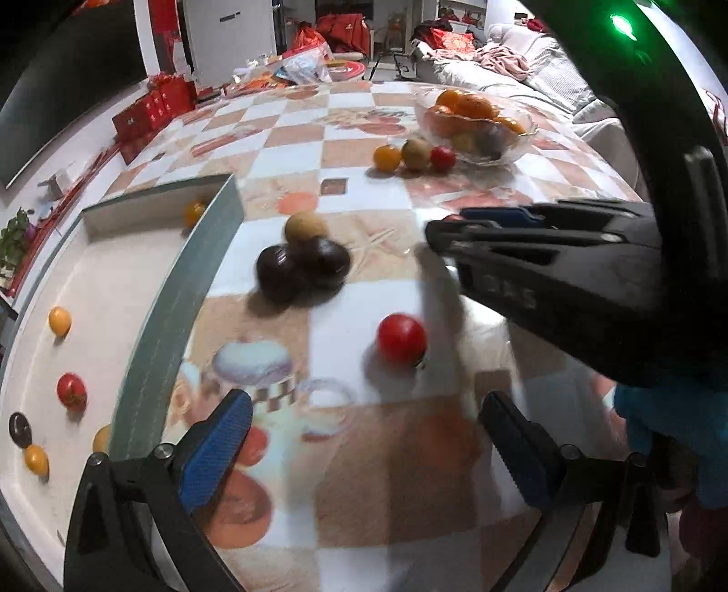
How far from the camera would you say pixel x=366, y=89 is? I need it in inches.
14 in

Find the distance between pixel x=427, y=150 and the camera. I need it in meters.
0.19 m

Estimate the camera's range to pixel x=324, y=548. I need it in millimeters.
81 mm

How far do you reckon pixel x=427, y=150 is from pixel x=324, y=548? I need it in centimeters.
26 cm

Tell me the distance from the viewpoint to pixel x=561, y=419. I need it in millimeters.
106 mm

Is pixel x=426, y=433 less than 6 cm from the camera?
nope

